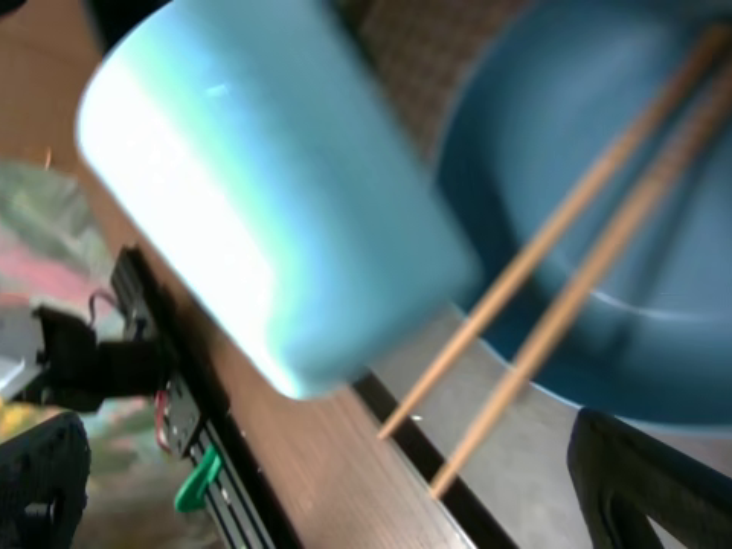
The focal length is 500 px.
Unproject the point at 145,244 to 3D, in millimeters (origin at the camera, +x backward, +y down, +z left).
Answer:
(-626, -39, 291)

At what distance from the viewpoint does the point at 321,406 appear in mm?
380

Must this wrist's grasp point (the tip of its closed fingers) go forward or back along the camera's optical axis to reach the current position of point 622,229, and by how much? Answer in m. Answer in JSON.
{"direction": "forward", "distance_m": 0.124}

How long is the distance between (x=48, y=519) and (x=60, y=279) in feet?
3.716

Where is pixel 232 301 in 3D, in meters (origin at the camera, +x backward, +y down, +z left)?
(-0.110, 0.006, 0.030)

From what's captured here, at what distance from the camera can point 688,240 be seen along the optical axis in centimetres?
23.2

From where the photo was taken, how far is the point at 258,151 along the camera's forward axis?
0.100 metres

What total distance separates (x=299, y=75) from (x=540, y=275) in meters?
0.203

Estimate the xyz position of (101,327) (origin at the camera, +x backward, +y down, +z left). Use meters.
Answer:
(-0.590, 0.066, 0.332)

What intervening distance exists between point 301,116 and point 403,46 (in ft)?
0.934

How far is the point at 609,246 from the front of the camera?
21.9 cm

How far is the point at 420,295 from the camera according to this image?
11.0 cm

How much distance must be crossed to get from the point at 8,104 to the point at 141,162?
2.925 feet

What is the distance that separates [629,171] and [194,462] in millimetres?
433

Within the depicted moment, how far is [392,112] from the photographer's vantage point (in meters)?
0.355

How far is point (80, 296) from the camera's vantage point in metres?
1.070

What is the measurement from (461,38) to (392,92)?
0.058 m

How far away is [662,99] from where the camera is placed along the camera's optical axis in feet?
0.758

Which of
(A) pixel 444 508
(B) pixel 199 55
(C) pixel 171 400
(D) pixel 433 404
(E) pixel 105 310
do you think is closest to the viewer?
(B) pixel 199 55

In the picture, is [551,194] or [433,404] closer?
[551,194]

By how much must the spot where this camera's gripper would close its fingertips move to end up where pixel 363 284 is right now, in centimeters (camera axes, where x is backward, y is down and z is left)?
(-1.1, -3.2, -0.9)

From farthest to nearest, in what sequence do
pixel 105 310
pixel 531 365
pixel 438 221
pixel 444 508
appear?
pixel 105 310 > pixel 444 508 > pixel 531 365 > pixel 438 221

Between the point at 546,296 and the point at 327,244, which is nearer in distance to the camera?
the point at 327,244

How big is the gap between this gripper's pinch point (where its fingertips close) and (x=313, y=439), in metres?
0.306

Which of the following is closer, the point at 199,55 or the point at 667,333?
the point at 199,55

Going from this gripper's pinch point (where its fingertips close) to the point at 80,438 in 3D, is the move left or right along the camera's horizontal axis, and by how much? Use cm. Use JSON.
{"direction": "left", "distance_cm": 4.5}

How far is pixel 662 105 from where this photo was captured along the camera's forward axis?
23.1cm
